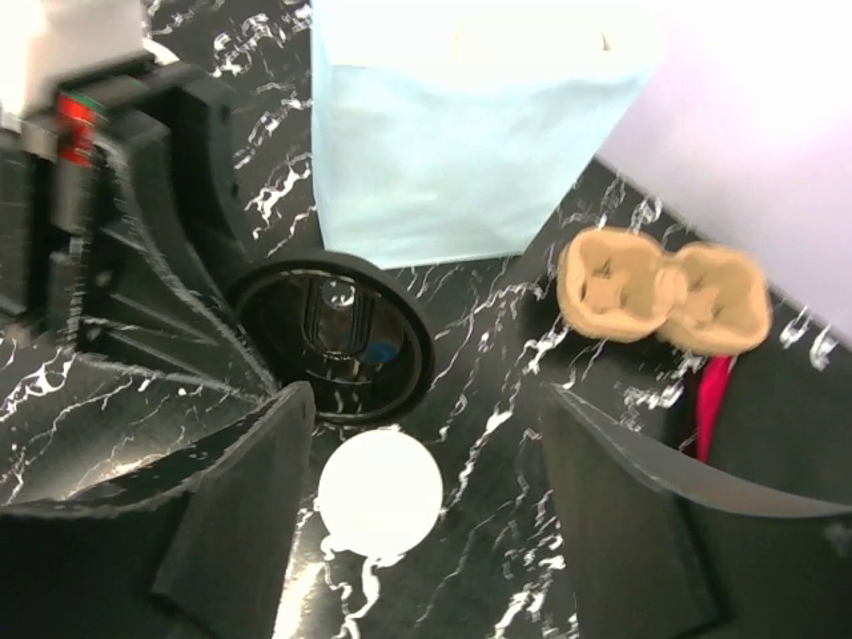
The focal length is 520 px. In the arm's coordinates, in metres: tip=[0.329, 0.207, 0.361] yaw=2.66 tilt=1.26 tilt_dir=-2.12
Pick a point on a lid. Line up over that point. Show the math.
Lid: pixel (329, 320)
Spot straight below the gripper: (364, 479)
Error right in the picture ≈ -0.029 m
Error up in the picture ≈ 0.046 m
Picture right, in the arm's axes = (cos(yaw), sin(yaw)) = (cos(2.66), sin(2.66)) = (-0.886, 0.463)
Picture up, in the arm's axes = (-sin(yaw), cos(yaw)) = (-0.463, -0.886)
Move = error right × picture right + error up × picture up = -0.029 × (-0.886, 0.463) + 0.046 × (-0.463, -0.886) = (0.004, -0.054) m
Target = tip + move = (0.329, 0.207) + (0.004, -0.054) = (0.333, 0.153) m
Length of the move = √(0.004² + (-0.054)²) = 0.054 m
Lined up before moving (within 0.02 m)? 0.054 ≥ 0.02, so no
